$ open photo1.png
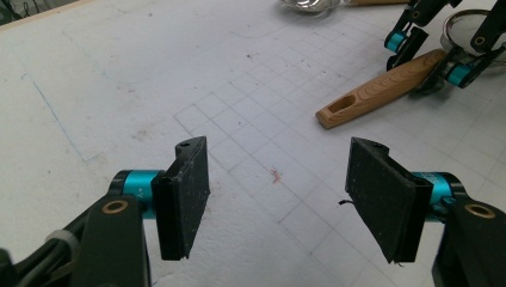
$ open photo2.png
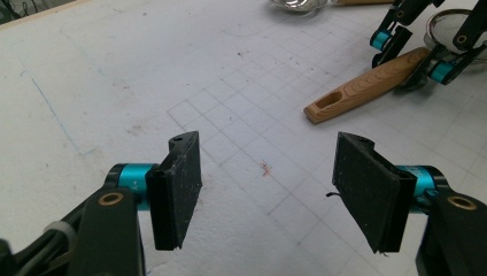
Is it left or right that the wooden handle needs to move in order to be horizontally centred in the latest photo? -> Left
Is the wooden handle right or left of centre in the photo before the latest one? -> Right
